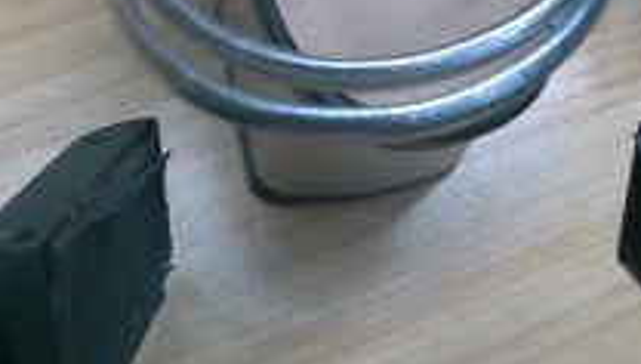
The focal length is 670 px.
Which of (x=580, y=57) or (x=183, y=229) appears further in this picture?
(x=580, y=57)

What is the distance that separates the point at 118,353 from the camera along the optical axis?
3.36 inches

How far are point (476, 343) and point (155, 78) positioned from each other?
93 millimetres

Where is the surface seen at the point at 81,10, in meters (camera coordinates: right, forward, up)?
(-0.054, 0.154, 0.039)

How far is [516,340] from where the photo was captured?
14.9 centimetres

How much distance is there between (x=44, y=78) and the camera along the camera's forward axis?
0.147m

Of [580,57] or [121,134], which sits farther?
[580,57]

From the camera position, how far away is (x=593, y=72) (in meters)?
0.178

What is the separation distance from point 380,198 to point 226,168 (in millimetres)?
35

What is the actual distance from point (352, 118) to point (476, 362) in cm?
7.5

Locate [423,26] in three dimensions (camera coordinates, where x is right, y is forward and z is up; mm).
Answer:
(17, 109, 26)

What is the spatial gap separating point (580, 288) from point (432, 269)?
0.122 ft

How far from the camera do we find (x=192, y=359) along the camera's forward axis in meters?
0.135

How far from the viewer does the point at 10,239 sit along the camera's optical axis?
72 millimetres

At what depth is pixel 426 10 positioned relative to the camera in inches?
4.33

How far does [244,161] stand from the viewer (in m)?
0.150

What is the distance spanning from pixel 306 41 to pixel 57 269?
0.168 ft

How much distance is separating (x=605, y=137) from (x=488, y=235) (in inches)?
1.80

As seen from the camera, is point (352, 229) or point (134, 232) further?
point (352, 229)

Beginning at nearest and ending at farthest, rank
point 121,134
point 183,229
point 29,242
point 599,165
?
point 29,242 < point 121,134 < point 183,229 < point 599,165

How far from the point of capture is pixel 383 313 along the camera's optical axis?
14.5 centimetres

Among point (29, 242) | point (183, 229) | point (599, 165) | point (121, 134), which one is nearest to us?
point (29, 242)

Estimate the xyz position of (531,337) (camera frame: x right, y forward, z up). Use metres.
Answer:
(0.048, 0.149, -0.035)
